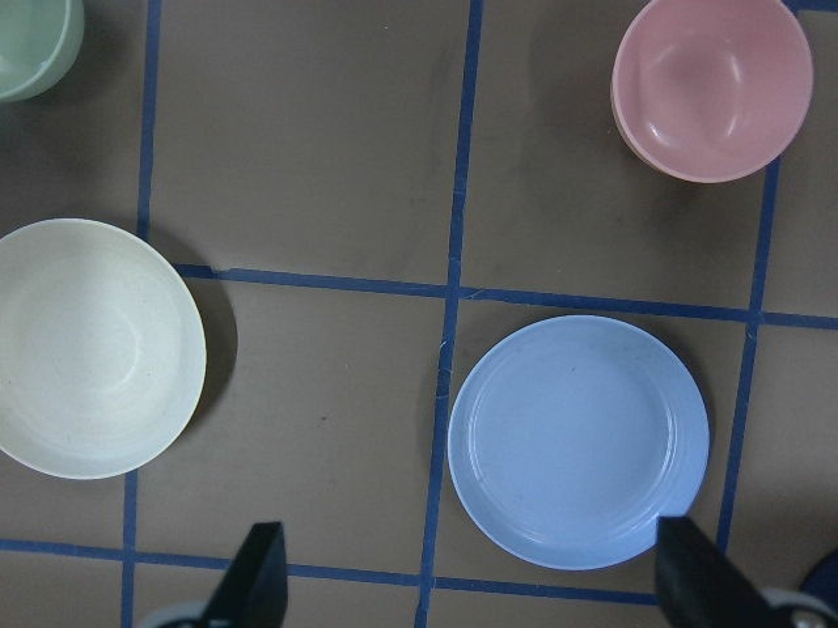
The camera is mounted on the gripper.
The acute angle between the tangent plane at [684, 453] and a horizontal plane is 32 deg.
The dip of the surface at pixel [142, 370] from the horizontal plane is 1 deg.
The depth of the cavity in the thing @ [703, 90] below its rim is 1.8 inches.
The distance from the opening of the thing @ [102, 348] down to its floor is 0.8 inches.
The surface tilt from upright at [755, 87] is 34 deg.
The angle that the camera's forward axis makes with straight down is 6 deg.
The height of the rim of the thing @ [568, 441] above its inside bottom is 0.7 inches.
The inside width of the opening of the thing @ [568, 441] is 7.6 inches.
